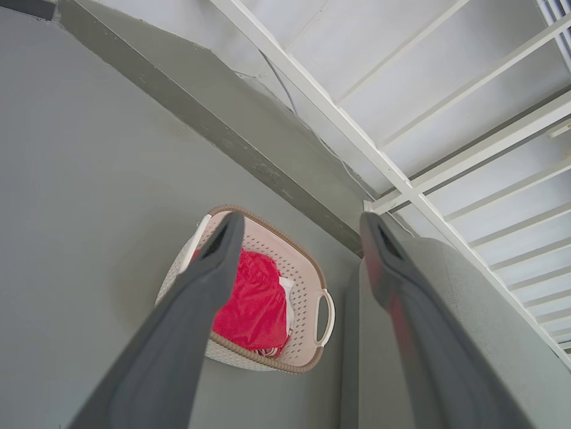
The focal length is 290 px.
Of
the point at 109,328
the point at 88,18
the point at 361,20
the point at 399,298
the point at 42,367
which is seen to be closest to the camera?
the point at 399,298

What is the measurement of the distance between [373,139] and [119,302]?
0.945 m

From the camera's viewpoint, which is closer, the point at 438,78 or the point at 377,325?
the point at 377,325

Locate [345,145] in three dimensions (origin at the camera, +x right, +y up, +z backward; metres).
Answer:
(0.231, 0.264, -1.099)

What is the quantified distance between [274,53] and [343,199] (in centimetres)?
48.9

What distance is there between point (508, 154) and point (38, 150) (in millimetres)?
1320

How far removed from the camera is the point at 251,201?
0.764 meters

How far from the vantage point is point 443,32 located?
0.797 metres

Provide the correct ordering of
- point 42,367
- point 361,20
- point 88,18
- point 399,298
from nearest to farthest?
1. point 399,298
2. point 42,367
3. point 88,18
4. point 361,20

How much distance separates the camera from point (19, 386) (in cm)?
33.8

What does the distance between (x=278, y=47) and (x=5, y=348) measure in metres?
0.745

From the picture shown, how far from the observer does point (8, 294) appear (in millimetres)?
370

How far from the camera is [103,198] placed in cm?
51.2

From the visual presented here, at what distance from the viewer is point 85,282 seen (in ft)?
1.440

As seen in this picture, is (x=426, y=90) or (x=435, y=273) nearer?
(x=435, y=273)

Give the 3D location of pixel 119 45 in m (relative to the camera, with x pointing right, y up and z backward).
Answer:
(-0.362, 0.368, -0.613)

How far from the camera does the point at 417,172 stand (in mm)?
1124

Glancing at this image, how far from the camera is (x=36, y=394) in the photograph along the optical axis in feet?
1.132

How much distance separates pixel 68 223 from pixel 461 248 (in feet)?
3.903

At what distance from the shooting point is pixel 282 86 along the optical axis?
3.219 ft

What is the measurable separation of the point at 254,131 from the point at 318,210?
0.296 meters

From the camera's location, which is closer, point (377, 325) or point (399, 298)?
point (399, 298)

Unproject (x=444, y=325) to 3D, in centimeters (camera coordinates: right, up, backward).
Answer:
(3.6, -2.5, -6.5)
